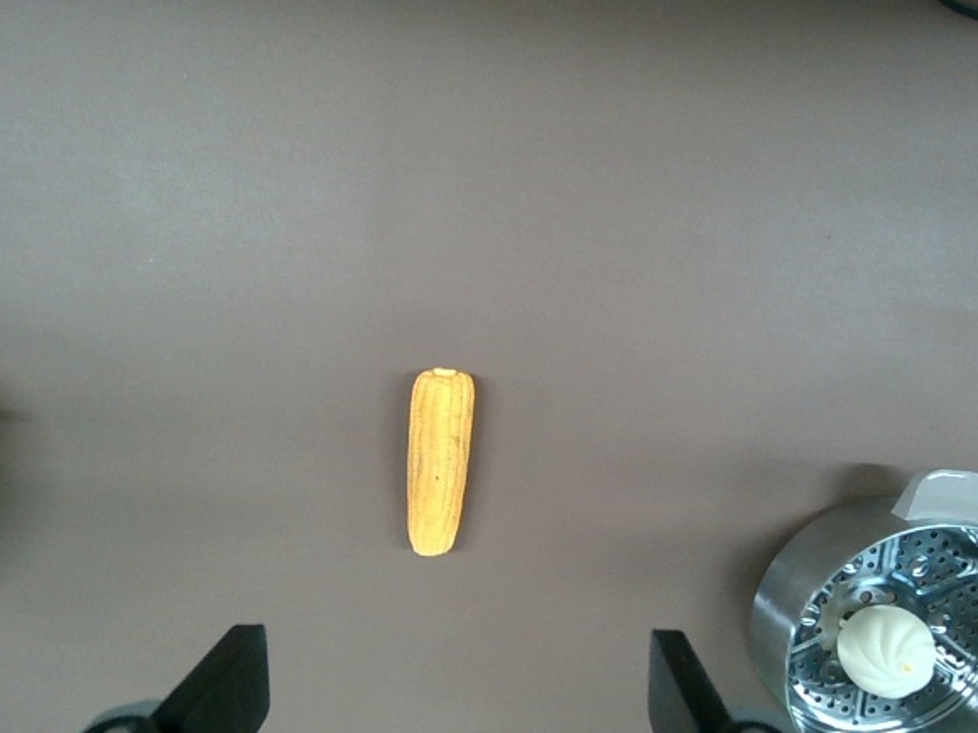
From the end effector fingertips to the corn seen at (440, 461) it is 361 millimeters.
